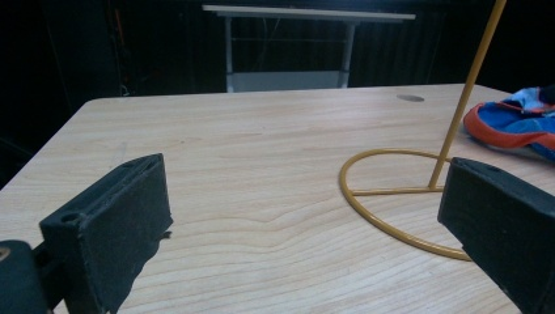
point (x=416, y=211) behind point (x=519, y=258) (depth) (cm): 15.7
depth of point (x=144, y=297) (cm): 15.0
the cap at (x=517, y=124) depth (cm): 32.3
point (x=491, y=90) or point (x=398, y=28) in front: point (x=491, y=90)
